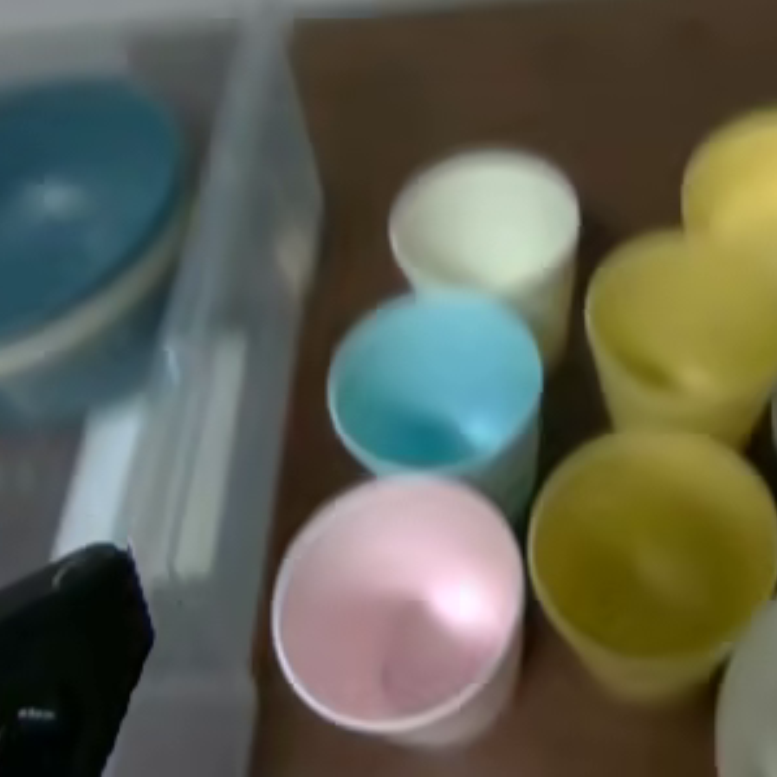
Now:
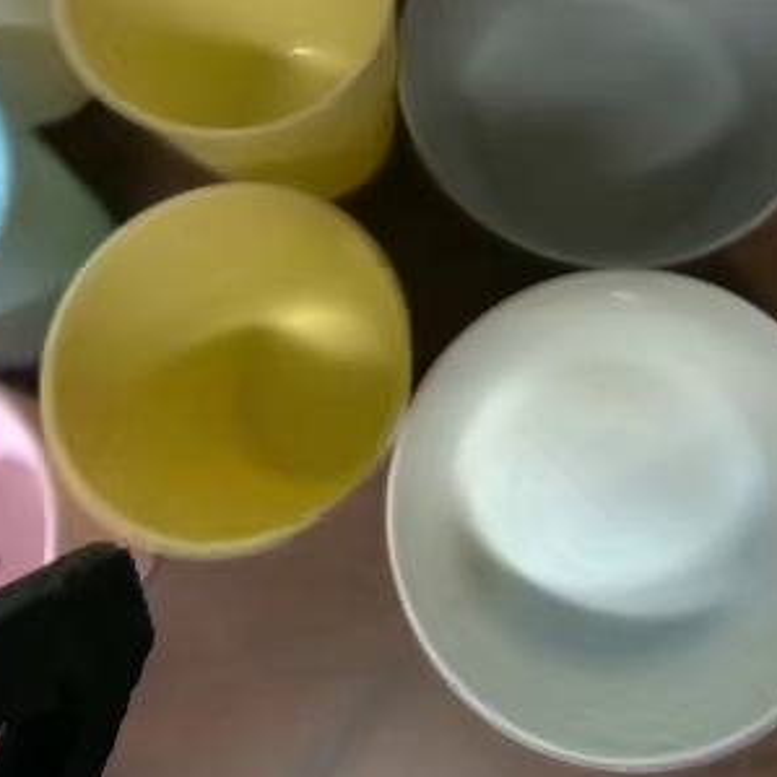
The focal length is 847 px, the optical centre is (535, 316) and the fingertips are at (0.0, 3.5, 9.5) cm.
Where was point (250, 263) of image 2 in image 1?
[694, 477]
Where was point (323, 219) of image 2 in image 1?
[740, 464]
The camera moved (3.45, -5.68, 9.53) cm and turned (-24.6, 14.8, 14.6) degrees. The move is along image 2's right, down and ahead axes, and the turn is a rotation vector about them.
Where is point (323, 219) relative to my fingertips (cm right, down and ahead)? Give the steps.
Match in image 1: (740, 464)
Lens distortion: small
Corrected for the turn = (740, 464) rotated by (24.6, -14.8, -14.6) degrees = (502, 68)
Shift in x = 502 − 323 = 179 px
Pixels from centre = 502 − 535 = -33 px
Depth = (focal length × move right − pixels from centre × move ahead) / shift = (847 × 3.45 − (-33) × 9.53) / 179 = (2922.15 − (-314.49)) / 179 = 3236.64 / 179 = 18.1 cm
Right of the camera = (x − centre x) × depth / focal length = (323 − 535) × 18.1 / 847 = -4.5 cm
Down from the camera = (y − centre y) × depth / focal length = (219 − 316) × 18.1 / 847 = -2.1 cm
From the fingertips = (right, down, depth) − fingertips = (-4.5, -2.1, 18.1) − (0.0, 3.5, 9.5) = (-4.5, -5.6, 8.6) cm
If I closed now, would that point be between the fingertips? no
